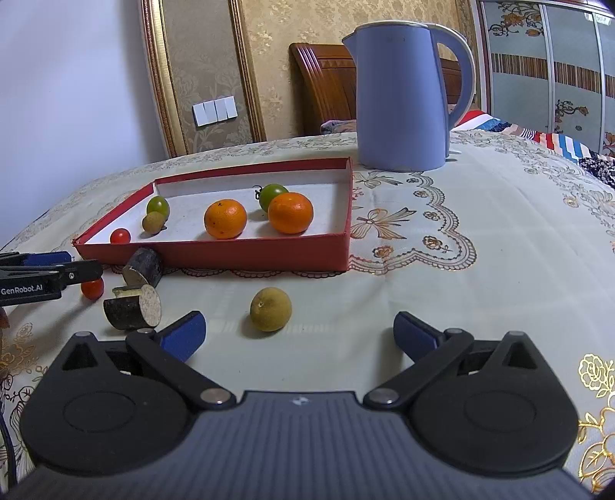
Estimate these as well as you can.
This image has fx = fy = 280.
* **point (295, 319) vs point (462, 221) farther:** point (462, 221)
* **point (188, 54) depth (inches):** 33.3
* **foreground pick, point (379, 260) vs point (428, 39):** point (379, 260)
